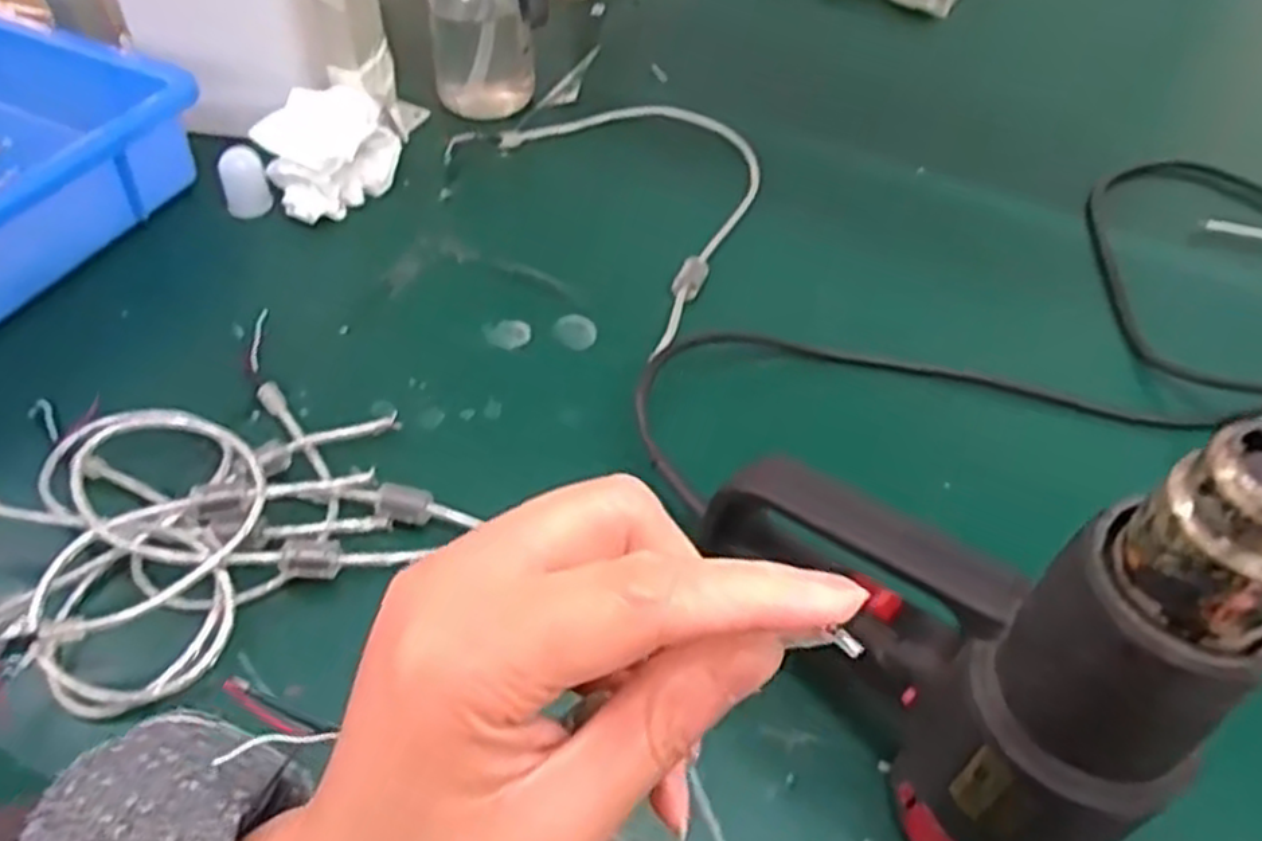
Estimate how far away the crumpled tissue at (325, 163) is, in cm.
63.1
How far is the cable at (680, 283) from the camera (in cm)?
64.8
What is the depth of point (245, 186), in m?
0.609
